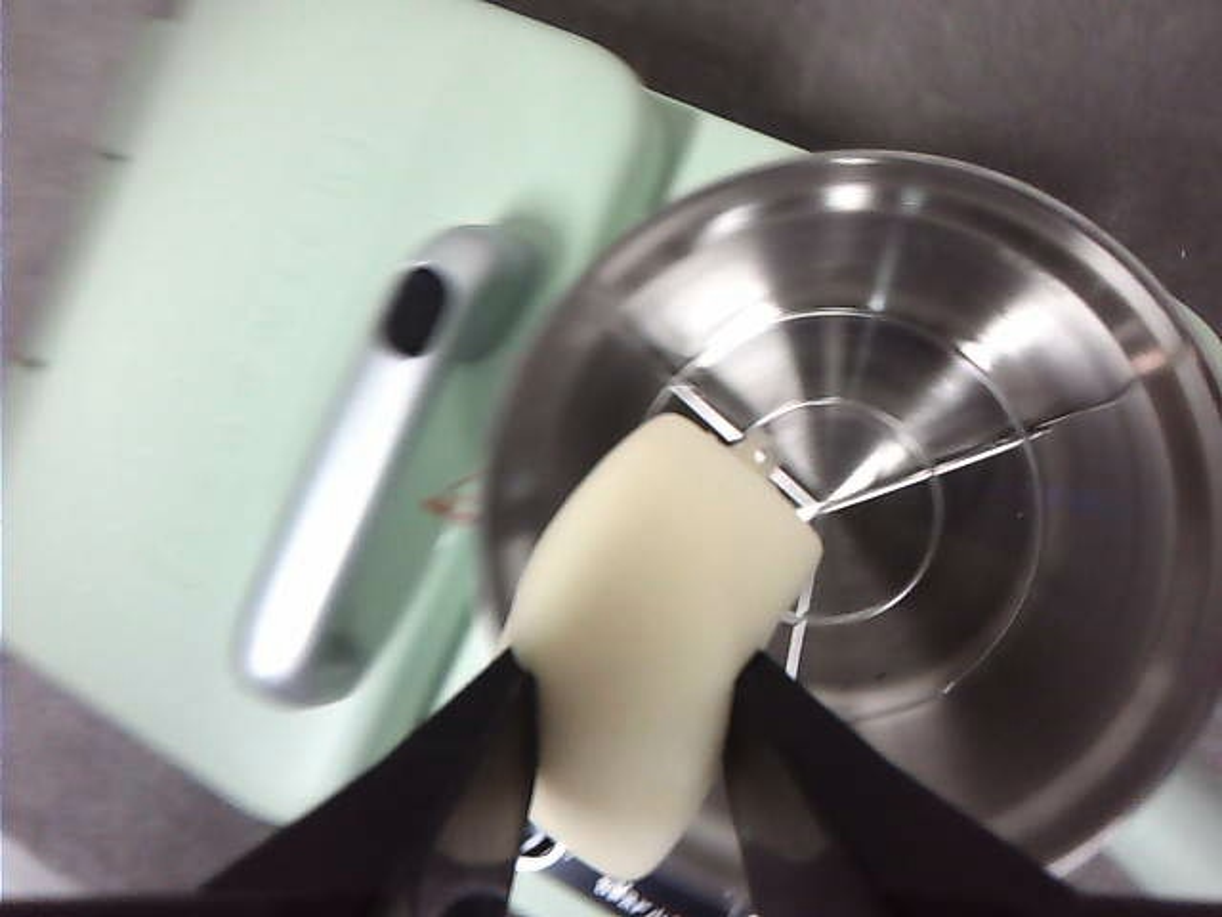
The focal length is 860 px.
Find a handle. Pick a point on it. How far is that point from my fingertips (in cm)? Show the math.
Where the fingertips would meet: pixel (633, 662), depth ≈ 12.3 cm
Handle: pixel (312, 635), depth ≈ 22.9 cm
Ahead = object depth − fingertip depth = 22.9 − 12.3 = 10.6 cm
Right of the fingertips ≈ -8.4 cm
Down from the fingertips ≈ 1.8 cm
Straight-line distance = √(ahead² + right² + down²) = √(10.6² + (-8.4)² + 1.8²) = 13.6 cm
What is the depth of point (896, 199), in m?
0.184
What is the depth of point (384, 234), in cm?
25.2
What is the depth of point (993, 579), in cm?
21.0
